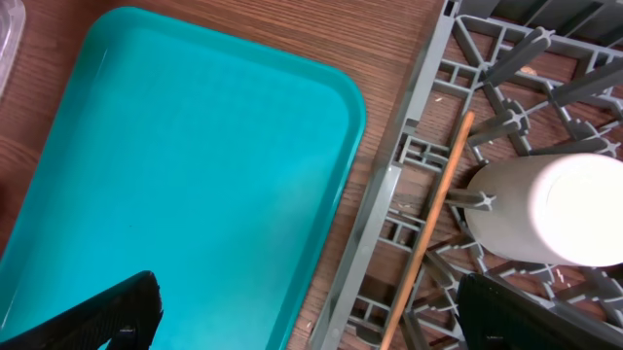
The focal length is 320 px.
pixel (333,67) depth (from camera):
29.8 cm.
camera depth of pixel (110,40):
33.1 cm.
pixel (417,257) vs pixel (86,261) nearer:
Pixel (417,257).
